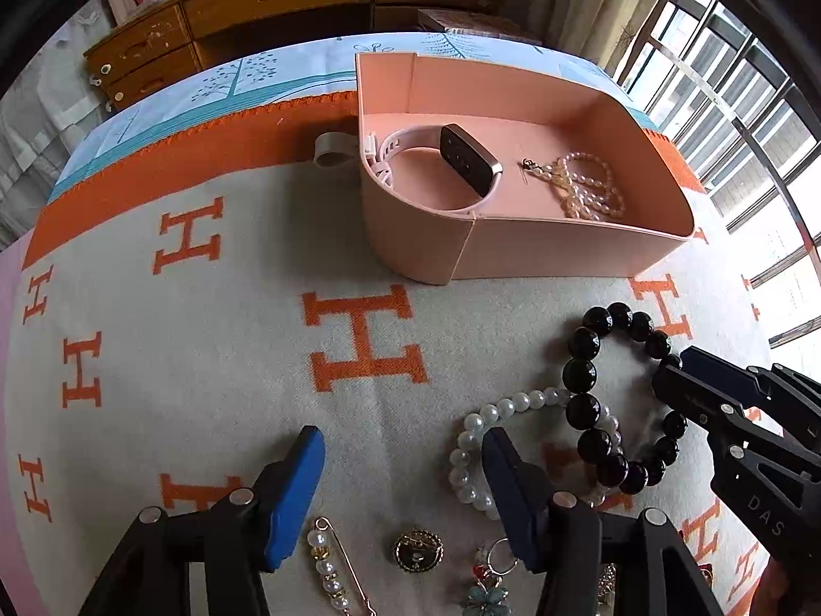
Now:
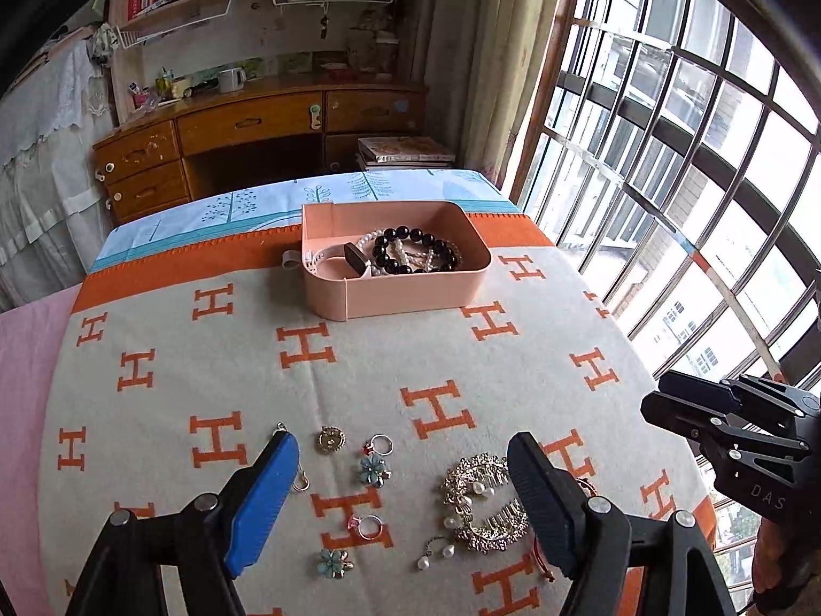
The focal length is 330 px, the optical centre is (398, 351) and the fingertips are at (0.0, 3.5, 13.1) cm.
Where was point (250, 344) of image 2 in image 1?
[251, 327]
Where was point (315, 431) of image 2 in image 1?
[387, 531]
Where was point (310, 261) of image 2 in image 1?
[375, 155]
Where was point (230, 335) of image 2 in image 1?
[213, 304]
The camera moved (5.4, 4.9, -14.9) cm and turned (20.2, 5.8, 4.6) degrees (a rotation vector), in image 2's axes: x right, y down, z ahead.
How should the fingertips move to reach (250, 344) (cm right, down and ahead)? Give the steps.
In image 1: (251, 327)
Lens distortion: small
With the camera's turn undone = (251, 327) rotated by (-20.2, -5.8, -4.6) degrees = (204, 463)
Parallax in y = 463 - 344 = 119 px
Pixels from centre = 463 - 351 = 112 px
Depth = (focal length * move down - pixels from centre * move ahead) / parallax = (330 * 4.9 - 112 * (-14.9)) / 119 = (1617 - (-1668.8)) / 119 = 3285.8 / 119 = 27.6 cm
Right of the camera: about -13.4 cm
Down from the camera: about -0.6 cm
From the fingertips = (right, down, depth) - fingertips = (-13.4, -0.6, 27.6) - (0.0, 3.5, 13.1) = (-13.4, -4.1, 14.5) cm
If I closed now, would that point be between the fingertips? no
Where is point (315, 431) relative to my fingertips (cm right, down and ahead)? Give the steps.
In image 1: (387, 531)
Lens distortion: significant, but it mostly cancels in the depth
With the camera's turn undone = (387, 531) rotated by (-20.2, -5.8, -4.6) degrees = (369, 733)
Parallax in y = 733 - 431 = 302 px
Pixels from centre = 733 - 351 = 382 px
Depth = (focal length * move down - pixels from centre * move ahead) / parallax = (330 * 4.9 - 382 * (-14.9)) / 302 = (1617 - (-5691.8)) / 302 = 7308.8 / 302 = 24.2 cm
Right of the camera: about -6.4 cm
Down from the camera: about 6.2 cm
From the fingertips = (right, down, depth) - fingertips = (-6.4, 6.2, 24.2) - (0.0, 3.5, 13.1) = (-6.4, 2.7, 11.1) cm
If I closed now, would that point be between the fingertips? no
